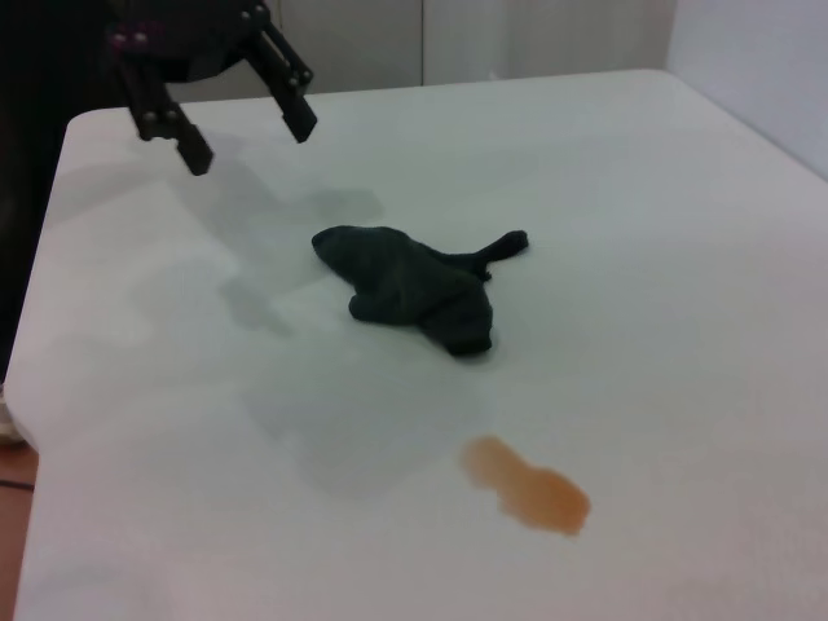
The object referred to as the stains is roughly 2.6 in long.
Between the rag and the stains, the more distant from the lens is the rag.
